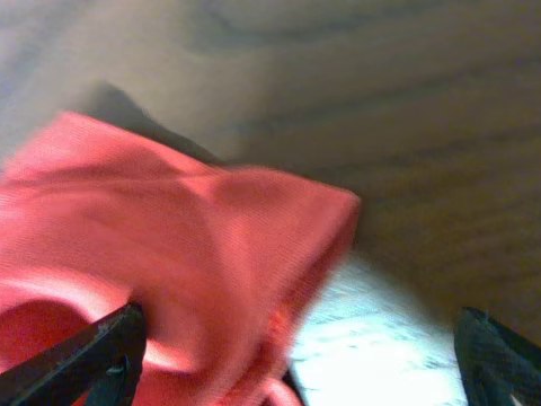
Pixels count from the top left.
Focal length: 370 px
Q1. Suppose you drive the end effector forward by 1 cm. Would you still come up short of the orange cloth near (109, 223)?
[a] No
[b] Yes
A1. b

Q2. Test item: indicate whether the orange cloth near (109, 223) is located left or right of the gripper.
[a] left
[b] right
A2. a

